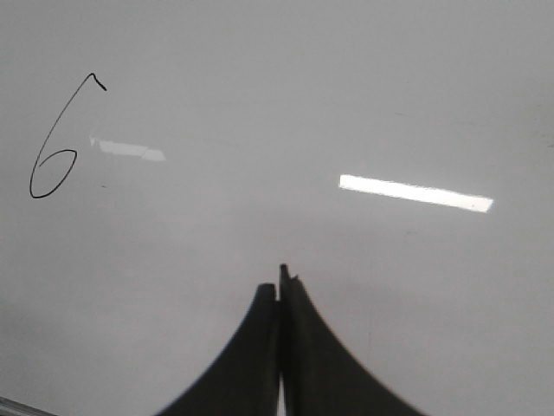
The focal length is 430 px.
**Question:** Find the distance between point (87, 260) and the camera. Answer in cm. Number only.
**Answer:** 43.6

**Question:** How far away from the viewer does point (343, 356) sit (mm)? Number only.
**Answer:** 78

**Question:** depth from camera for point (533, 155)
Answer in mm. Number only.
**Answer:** 344

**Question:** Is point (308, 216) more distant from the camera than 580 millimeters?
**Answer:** nope

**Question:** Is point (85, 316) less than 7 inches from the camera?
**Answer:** nope

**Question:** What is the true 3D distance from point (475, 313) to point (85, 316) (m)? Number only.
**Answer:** 0.367

